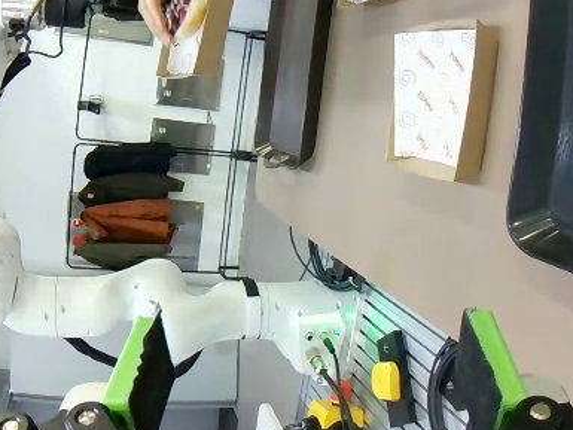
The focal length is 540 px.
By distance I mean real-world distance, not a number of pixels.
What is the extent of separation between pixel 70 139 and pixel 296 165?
3.575m

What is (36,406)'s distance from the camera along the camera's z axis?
3.899 m

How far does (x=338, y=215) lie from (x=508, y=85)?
0.360 meters

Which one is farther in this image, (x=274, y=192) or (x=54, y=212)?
(x=54, y=212)

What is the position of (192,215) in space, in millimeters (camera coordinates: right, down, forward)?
(-773, 5, 4409)

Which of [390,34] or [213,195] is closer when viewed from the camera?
[390,34]

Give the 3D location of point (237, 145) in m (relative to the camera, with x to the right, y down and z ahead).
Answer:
(-0.407, -0.574, 4.421)

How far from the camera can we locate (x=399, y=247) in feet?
1.940

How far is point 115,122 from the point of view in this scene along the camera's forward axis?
4.063m

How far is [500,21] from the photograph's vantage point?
43.2 centimetres

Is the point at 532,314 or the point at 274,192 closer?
the point at 532,314

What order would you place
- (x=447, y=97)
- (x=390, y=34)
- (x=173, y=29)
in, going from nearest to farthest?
(x=447, y=97) < (x=173, y=29) < (x=390, y=34)

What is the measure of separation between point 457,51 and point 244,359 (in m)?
4.226

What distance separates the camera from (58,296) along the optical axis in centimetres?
85.9

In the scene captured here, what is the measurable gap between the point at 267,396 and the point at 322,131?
333.3 cm

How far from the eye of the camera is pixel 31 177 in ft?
12.881

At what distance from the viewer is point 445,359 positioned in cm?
69.6

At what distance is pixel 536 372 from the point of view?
380mm

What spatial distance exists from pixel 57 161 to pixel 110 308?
3463 millimetres

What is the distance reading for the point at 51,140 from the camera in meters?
3.934

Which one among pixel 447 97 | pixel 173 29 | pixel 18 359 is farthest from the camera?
pixel 18 359

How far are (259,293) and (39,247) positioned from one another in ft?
11.732

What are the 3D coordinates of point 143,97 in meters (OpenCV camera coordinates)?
(-1.137, -0.919, 4.104)
